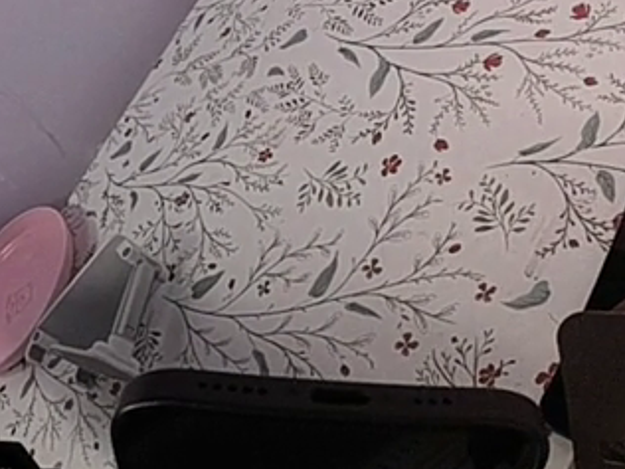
**Question:** Please report the distance between the lens and pixel (66, 232).
**Answer:** 626 mm

**Question:** Give me the depth of pixel (536, 335).
**Answer:** 349 mm

**Question:** Which one is deeper in the image, pixel (384, 155) or pixel (489, 410)?
**Answer:** pixel (384, 155)

**Question:** i need the depth for pixel (226, 177)
**Answer:** 568 mm

**Question:** how far pixel (66, 232) from pixel (392, 367)
**Answer:** 380 mm

**Question:** Between pixel (84, 16) and pixel (392, 367), which is nearer the lens?
**Answer:** pixel (392, 367)

**Question:** Judging from the image, how far is pixel (536, 335) from pixel (384, 155)?
**Answer:** 183 mm

